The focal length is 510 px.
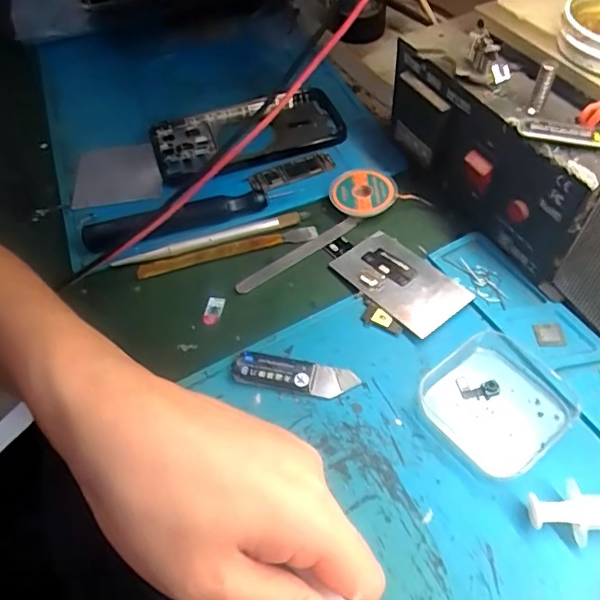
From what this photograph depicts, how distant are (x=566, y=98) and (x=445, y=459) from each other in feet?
0.650

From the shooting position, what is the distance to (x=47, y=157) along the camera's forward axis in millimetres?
425

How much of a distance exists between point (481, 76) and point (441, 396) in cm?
17.5

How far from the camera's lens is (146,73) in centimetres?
50.0

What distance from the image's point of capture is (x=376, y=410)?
0.270 metres

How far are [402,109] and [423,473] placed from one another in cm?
23.0

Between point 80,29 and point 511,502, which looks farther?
point 80,29

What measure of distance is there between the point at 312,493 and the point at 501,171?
20.1 cm

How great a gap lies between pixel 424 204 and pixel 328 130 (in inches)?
4.16

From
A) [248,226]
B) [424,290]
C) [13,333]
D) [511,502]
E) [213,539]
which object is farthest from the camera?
[248,226]

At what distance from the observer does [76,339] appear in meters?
0.210

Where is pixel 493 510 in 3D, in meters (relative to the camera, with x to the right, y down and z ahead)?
(0.088, 0.096, 0.235)

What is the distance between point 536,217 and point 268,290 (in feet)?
0.524

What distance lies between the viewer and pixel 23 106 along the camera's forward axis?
421mm

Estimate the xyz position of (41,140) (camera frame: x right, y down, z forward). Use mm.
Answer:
(-211, -130, 421)

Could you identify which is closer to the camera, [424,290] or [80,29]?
[424,290]

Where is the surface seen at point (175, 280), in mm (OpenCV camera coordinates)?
(-81, -13, 336)

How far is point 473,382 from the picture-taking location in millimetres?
270

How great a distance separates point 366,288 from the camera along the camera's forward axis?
1.020 feet

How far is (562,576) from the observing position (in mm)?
218

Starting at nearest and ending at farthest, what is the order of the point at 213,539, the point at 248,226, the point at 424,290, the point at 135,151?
the point at 213,539, the point at 424,290, the point at 248,226, the point at 135,151

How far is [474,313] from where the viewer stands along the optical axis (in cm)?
29.5

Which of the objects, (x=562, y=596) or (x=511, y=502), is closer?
(x=562, y=596)
